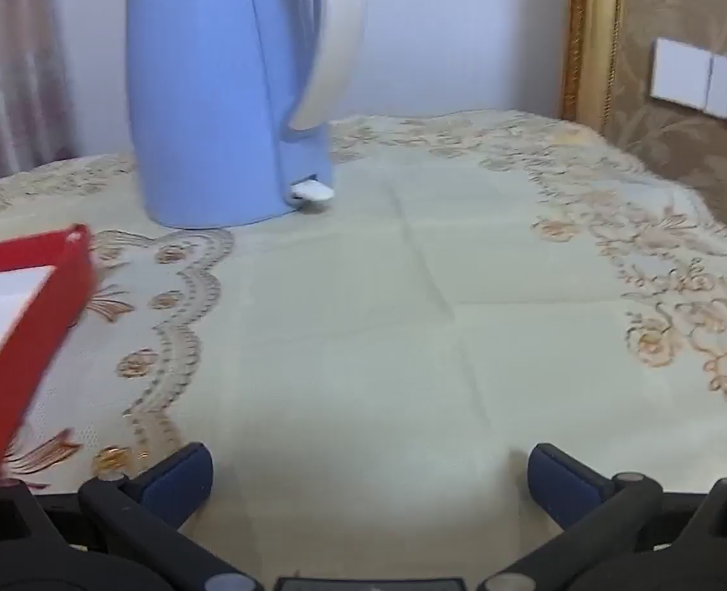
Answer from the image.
**Assess if the spot at (711, 132) is at a larger distance from the camera than the spot at (686, 309).**
yes

**Let me know the depth of the spot at (108, 461). Report lengths in cm. Round it. Write numbers in words.**
fifteen centimetres

**Which one is farther, camera-wise: the spot at (669, 417) or the spot at (665, 267)?**
the spot at (665, 267)

**which one is more distant the spot at (690, 184) or the spot at (552, 315)**
the spot at (690, 184)

